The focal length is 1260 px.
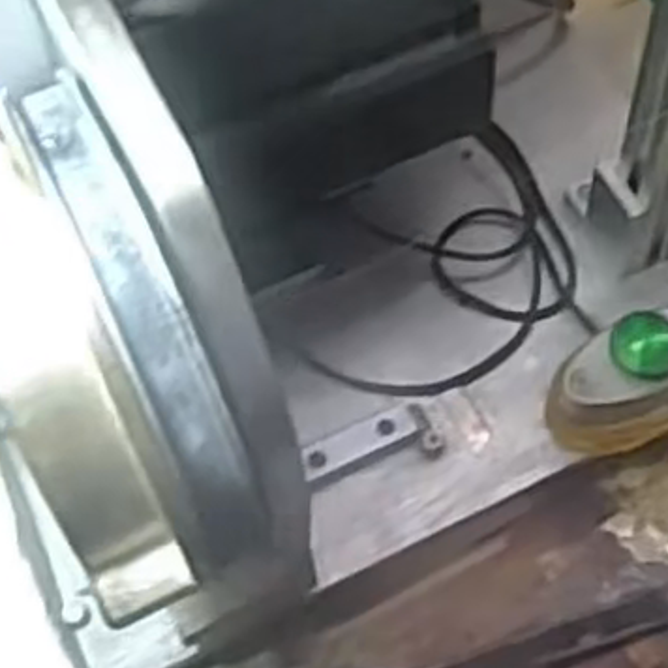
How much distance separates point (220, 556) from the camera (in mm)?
274

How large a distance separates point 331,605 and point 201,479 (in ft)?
0.549

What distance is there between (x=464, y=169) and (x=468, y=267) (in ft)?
0.144

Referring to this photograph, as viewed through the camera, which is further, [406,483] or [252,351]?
[406,483]

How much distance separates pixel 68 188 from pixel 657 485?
25.4cm

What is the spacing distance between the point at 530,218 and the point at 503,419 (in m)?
0.079

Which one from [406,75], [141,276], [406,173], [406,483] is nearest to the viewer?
[141,276]

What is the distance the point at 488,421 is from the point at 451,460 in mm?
19

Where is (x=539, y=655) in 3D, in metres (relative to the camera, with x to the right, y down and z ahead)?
(0.065, 0.102, 0.400)

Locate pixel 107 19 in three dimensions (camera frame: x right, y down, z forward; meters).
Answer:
(-0.048, -0.066, 0.265)

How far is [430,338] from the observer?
1.436 ft

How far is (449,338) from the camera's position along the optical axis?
0.438 m

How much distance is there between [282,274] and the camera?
1.455 feet

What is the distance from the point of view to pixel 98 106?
25.9 cm

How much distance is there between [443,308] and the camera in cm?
44.2

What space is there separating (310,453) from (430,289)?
0.249 ft

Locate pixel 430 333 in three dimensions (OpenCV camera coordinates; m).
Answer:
(0.034, 0.000, 0.439)

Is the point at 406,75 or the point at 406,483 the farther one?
the point at 406,483

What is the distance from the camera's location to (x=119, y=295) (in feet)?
0.799

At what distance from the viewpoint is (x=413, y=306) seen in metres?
0.443

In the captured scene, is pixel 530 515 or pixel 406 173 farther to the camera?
pixel 406 173

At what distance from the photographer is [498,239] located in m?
0.453

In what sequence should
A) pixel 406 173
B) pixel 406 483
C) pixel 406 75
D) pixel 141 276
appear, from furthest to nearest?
pixel 406 173
pixel 406 483
pixel 406 75
pixel 141 276
